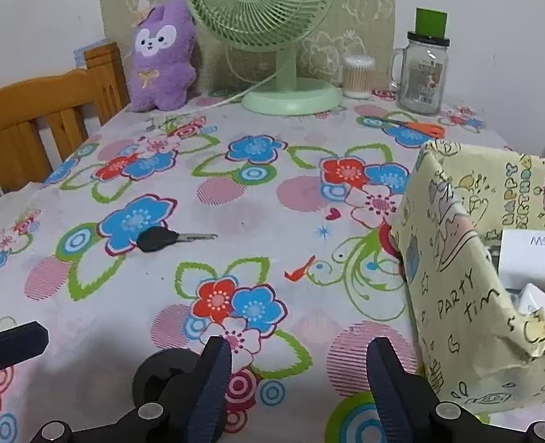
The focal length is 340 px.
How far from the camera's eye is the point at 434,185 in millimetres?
176

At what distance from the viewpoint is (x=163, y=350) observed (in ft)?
0.67

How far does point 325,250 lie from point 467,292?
15.0cm

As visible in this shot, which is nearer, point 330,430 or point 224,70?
point 330,430

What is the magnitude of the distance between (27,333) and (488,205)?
0.31 m

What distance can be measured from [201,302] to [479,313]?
0.604 feet

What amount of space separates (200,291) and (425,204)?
6.69 inches

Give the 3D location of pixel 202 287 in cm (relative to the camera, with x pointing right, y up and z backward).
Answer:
(-5.3, -4.9, -24.9)

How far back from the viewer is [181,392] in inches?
3.25

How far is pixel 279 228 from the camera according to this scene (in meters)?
0.30

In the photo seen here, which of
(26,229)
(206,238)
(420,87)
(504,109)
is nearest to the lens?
(206,238)

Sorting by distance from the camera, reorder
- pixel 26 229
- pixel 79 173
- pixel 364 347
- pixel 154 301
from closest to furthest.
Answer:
pixel 364 347
pixel 154 301
pixel 26 229
pixel 79 173

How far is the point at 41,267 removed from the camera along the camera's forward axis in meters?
0.28

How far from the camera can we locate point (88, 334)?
0.22 meters

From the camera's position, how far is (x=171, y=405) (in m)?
0.08

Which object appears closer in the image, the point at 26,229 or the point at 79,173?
the point at 26,229

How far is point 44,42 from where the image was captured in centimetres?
59.0

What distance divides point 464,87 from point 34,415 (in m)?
0.84

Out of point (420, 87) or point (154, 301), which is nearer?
point (154, 301)

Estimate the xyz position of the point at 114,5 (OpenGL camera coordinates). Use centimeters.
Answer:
(-33.7, 46.4, -55.4)

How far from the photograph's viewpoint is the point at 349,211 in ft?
1.02

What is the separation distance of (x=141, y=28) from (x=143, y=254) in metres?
0.50

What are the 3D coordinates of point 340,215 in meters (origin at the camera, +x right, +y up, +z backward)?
(0.062, 0.006, -0.308)
